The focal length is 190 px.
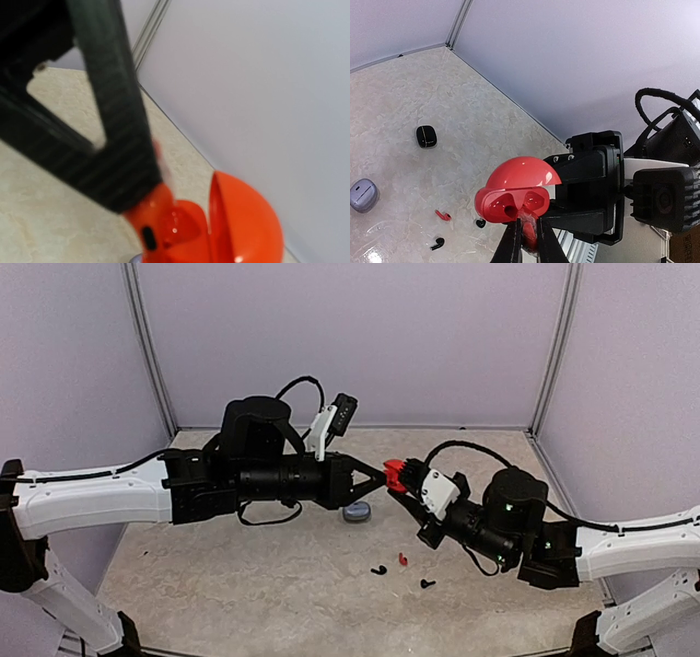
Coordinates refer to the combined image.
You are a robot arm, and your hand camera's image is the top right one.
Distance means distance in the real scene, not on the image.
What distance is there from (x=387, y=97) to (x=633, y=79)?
2.323 ft

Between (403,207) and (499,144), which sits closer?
(403,207)

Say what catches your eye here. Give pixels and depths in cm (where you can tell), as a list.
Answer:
- closed black case (427, 136): 38.5 cm
- closed grey case (363, 195): 23.5 cm
- black earbud (480, 222)
- red earbud (529, 231): 8.3 cm
- red charging case (515, 204): 10.9 cm

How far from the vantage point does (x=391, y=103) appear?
1.323ft

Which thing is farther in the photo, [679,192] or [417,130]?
[417,130]

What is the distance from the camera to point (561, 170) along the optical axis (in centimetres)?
12.9

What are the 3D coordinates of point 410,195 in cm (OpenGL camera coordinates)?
(-21.8, -12.0, -30.8)

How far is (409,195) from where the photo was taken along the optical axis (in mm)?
307

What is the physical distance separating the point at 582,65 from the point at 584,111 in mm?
160

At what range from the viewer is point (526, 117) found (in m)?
0.65

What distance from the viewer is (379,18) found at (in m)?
0.37

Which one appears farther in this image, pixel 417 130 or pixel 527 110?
pixel 527 110

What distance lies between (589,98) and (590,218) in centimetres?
55.2

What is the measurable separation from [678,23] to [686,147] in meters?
0.50

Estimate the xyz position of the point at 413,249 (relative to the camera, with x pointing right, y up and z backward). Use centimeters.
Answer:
(-19.2, -20.1, -25.0)

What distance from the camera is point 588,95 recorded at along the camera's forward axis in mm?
618

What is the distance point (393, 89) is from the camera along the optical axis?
430mm

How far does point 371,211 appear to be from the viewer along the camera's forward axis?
0.24 metres
